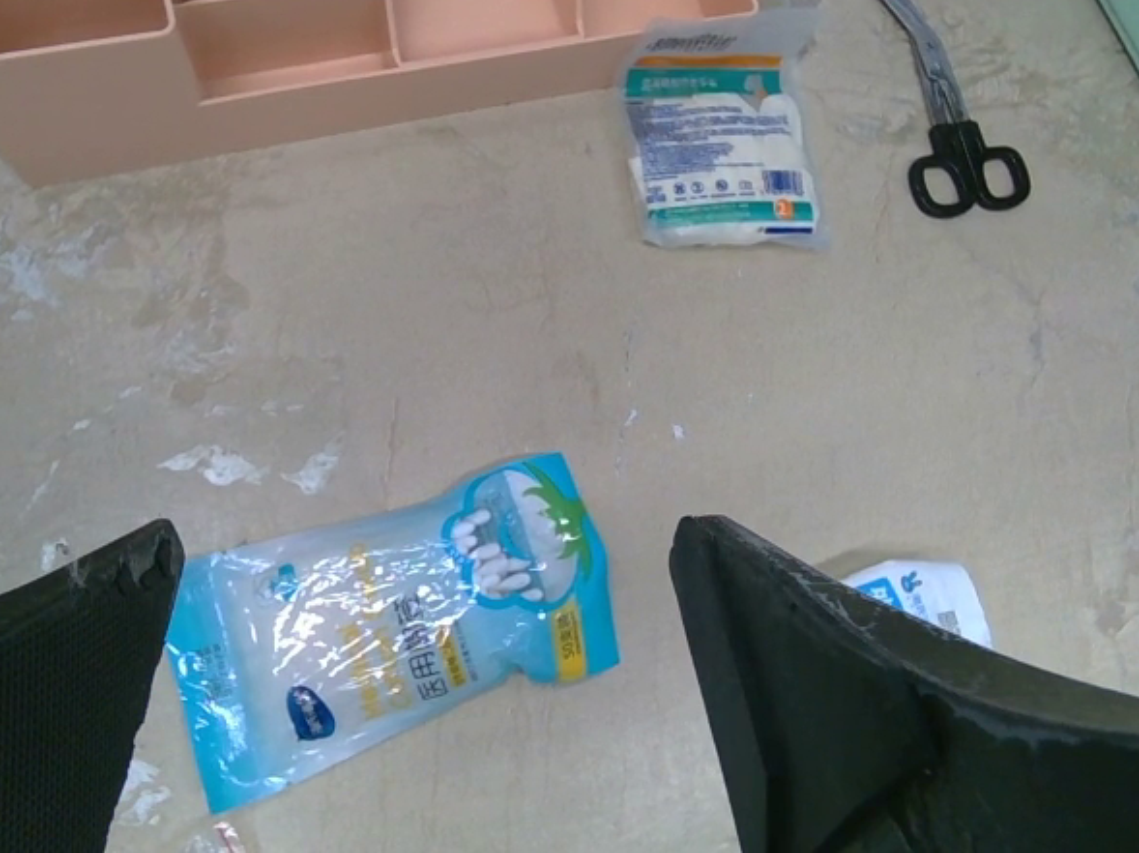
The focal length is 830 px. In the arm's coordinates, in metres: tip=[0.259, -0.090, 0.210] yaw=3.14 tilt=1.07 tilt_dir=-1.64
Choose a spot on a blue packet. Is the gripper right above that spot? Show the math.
Blue packet: pixel (368, 619)
Where the gripper would land: (409, 571)
Offset right in the image ~ -0.015 m
Offset up in the image ~ -0.019 m
Image right, in the arm's axes = (cos(yaw), sin(yaw)) = (cos(3.14), sin(3.14)) = (-1.000, 0.002)
Image up, in the arm's axes = (-sin(yaw), cos(yaw)) = (-0.002, -1.000)
Move = offset right * image right + offset up * image up = -0.015 * (-1.000, 0.002) + (-0.019) * (-0.002, -1.000) = (0.015, 0.019) m
Target = tip + move = (0.259, -0.090) + (0.015, 0.019) = (0.274, -0.071) m
Distance to move = sqrt(0.015**2 + 0.019**2) = 0.024 m
Lined up (within 0.02 m)? 0.024 >= 0.02, so no
